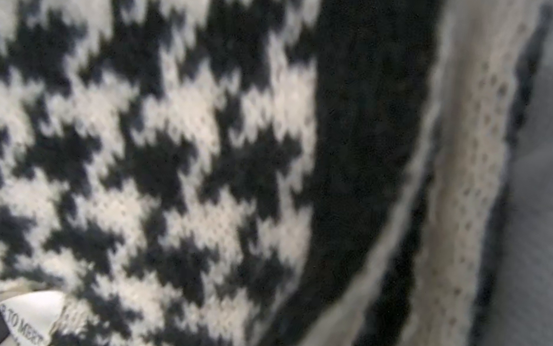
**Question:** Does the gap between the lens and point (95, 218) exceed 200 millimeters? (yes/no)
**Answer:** no

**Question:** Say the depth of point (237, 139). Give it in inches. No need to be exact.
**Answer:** 3 inches

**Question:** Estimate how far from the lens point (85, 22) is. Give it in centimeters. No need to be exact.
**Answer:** 9 centimeters

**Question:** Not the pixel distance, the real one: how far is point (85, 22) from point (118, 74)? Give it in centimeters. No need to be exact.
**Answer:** 1 centimeter

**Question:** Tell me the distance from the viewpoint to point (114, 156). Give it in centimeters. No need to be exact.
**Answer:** 9 centimeters

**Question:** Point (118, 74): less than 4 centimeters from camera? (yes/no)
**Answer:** no

